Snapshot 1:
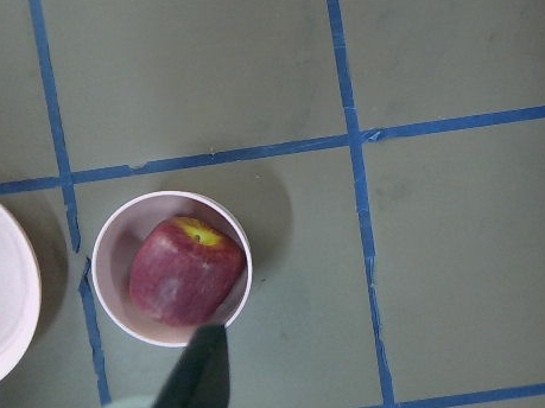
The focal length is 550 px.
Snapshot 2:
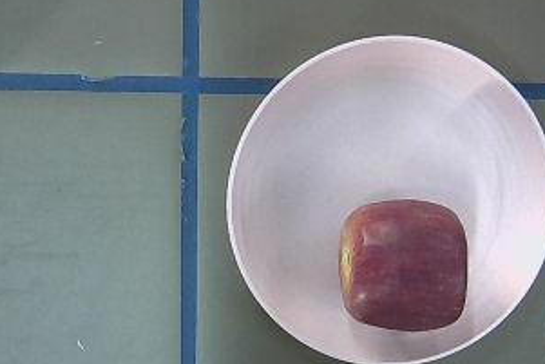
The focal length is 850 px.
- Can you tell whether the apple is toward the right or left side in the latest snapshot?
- right
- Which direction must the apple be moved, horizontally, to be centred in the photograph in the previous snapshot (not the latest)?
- right
